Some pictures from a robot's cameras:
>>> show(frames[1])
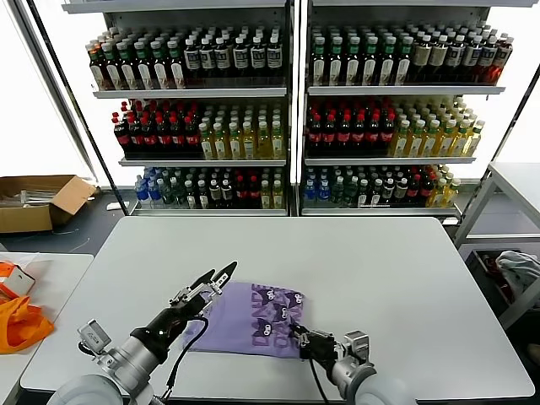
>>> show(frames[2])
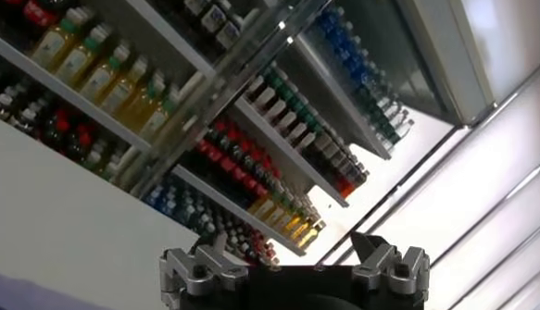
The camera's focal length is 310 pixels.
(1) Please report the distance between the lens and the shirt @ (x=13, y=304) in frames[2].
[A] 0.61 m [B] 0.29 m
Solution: [B] 0.29 m
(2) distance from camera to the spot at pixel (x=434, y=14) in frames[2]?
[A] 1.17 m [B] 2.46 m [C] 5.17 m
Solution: [A] 1.17 m
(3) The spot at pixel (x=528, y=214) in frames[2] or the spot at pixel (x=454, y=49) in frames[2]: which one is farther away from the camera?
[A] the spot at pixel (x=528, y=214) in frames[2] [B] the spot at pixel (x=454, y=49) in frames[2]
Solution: [A] the spot at pixel (x=528, y=214) in frames[2]
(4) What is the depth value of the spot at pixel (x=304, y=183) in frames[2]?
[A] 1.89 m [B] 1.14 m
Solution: [A] 1.89 m
